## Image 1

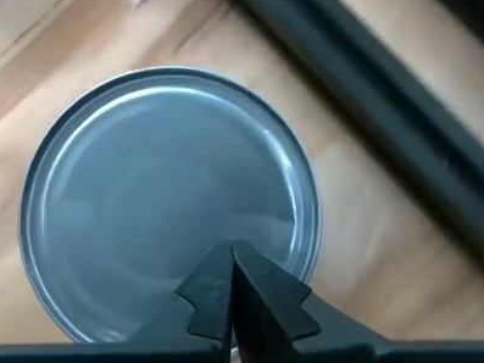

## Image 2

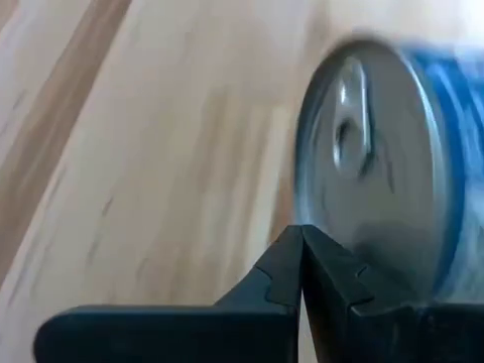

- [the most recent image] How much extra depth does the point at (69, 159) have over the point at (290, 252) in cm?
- About 5.5 cm further away.
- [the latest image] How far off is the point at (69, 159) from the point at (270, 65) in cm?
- That's roughly 10.0 cm.
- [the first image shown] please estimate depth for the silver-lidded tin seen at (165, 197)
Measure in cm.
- Around 11.5 cm.
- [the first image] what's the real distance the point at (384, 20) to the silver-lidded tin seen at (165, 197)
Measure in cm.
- Estimated: 9.1 cm.
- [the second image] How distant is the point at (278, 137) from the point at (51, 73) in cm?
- It comes to 10.1 cm.
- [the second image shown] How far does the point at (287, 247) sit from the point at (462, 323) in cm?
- My estimate is 5.3 cm.
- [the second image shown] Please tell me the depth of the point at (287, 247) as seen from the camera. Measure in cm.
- Close to 8.5 cm.
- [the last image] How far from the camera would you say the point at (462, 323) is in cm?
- I'd estimate 3.3 cm.
